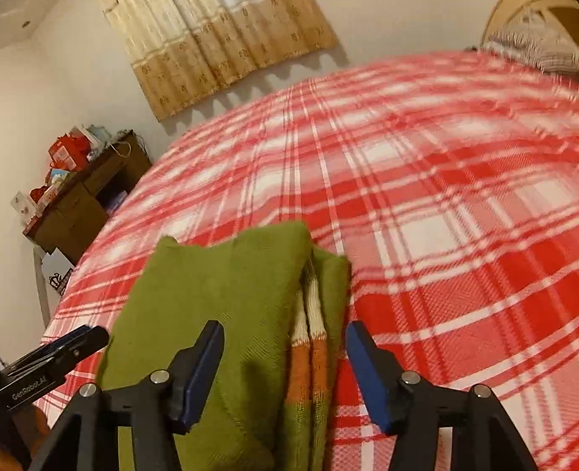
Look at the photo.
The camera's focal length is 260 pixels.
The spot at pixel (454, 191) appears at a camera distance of two hundred seventeen millimetres.
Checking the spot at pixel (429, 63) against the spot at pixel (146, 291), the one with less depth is the spot at pixel (146, 291).
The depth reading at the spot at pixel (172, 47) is one thousand four hundred thirteen millimetres.
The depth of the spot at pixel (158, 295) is two hundred twenty-two millimetres.
